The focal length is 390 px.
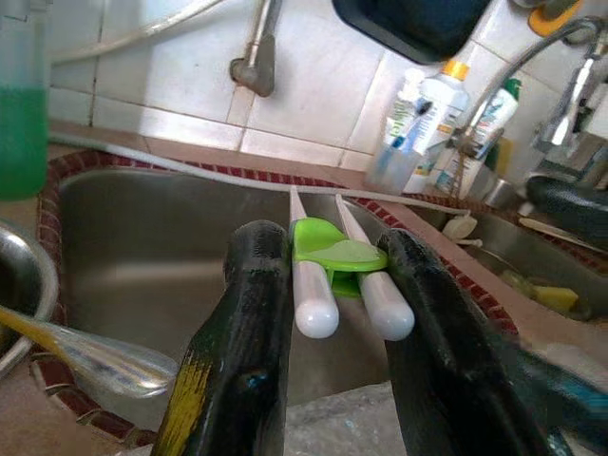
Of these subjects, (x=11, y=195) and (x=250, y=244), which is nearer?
(x=250, y=244)

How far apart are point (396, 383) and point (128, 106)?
1.531 ft

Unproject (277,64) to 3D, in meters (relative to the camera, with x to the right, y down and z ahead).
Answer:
(-0.040, -0.218, 0.513)

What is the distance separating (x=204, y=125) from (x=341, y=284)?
18.29 inches

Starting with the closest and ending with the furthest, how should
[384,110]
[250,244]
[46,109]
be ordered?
[250,244], [46,109], [384,110]

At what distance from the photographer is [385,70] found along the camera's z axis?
607mm

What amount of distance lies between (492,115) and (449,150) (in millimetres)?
99

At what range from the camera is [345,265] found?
0.087 meters

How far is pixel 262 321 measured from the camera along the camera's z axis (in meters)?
0.065

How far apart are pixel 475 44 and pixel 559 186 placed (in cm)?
60.3

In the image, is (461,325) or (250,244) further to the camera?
(250,244)

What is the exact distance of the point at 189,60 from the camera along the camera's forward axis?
17.92 inches

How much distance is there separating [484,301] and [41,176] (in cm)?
44.2

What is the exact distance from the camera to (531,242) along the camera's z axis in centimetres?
80.9

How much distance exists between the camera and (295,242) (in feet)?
0.327

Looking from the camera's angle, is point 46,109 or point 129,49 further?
point 129,49

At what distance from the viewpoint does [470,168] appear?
2.473ft

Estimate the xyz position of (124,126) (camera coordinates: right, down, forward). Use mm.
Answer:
(-219, -120, 458)

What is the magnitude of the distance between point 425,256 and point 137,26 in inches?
17.55

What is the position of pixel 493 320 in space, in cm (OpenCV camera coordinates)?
(19.8, 10.0, 40.8)

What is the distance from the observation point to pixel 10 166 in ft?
0.871

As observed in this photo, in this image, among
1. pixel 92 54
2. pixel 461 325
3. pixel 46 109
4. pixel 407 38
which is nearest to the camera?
pixel 461 325

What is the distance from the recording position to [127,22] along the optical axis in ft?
1.325
